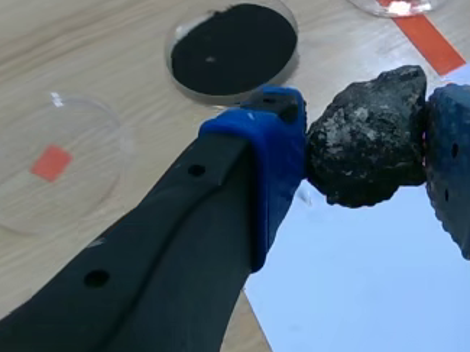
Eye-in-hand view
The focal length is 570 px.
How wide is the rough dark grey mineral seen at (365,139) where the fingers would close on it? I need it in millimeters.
26mm.
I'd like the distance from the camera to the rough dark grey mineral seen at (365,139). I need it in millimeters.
128mm.
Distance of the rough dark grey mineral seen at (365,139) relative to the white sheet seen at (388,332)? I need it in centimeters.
18.0cm.
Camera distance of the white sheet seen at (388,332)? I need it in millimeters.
275mm.
